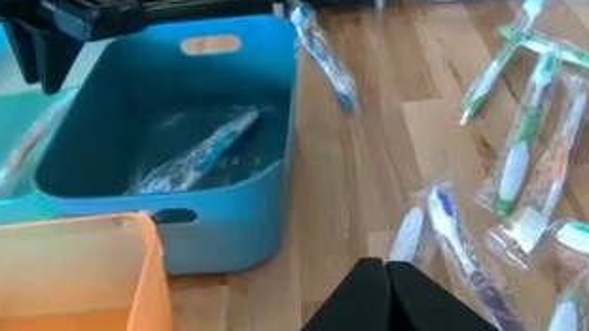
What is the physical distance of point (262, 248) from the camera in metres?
0.371

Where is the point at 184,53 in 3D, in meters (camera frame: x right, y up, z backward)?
(-0.086, 0.088, -0.496)

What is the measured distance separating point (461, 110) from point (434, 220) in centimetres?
13.1

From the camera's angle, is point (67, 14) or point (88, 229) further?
point (67, 14)

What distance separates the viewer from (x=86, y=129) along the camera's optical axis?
41.7cm

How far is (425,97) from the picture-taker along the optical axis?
503mm

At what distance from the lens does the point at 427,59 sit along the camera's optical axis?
549 millimetres

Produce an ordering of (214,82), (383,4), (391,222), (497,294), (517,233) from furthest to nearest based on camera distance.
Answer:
(383,4), (214,82), (391,222), (517,233), (497,294)

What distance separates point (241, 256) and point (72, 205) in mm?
98

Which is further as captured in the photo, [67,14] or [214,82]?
[214,82]

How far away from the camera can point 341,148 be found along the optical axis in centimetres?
46.6

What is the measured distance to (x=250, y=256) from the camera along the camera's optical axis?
0.370 metres

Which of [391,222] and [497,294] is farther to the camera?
[391,222]

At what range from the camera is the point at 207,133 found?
1.610 ft

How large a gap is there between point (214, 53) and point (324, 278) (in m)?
0.217

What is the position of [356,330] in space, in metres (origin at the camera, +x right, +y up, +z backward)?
(0.008, -0.021, -0.076)

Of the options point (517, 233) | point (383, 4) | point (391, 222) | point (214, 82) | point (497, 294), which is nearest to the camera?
point (497, 294)

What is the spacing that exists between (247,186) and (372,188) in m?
0.125

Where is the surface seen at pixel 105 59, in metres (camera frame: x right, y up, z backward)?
(-0.139, 0.077, -0.462)

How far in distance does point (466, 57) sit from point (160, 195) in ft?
1.078

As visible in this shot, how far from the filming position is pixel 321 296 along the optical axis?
358mm

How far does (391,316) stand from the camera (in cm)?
8.3

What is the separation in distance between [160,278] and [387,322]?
0.877 ft
